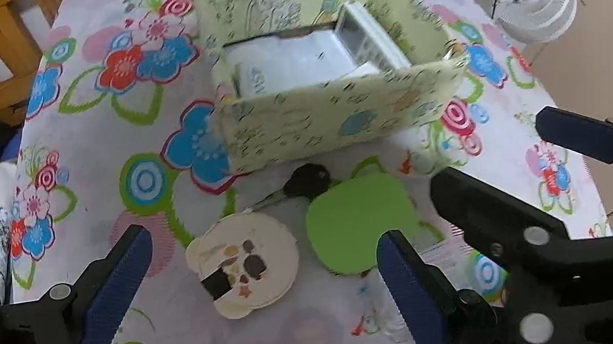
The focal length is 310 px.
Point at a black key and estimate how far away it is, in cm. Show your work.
Position in the image: (305, 181)
Edge pixels: (287, 196), (327, 169)
Apparent size = √((327 - 287)² + (196 - 169)²) = 48 px
True size ≈ 4.2 cm
Distance = focal length · true size / apparent size = 310 · 4.2 / 48 = 27.1 cm
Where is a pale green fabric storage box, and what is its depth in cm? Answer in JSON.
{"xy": [339, 121], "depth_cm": 21.9}
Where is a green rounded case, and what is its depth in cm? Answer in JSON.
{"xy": [358, 226], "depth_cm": 23.1}
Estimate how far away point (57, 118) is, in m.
0.289
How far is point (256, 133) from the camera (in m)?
0.204
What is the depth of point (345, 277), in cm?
21.8
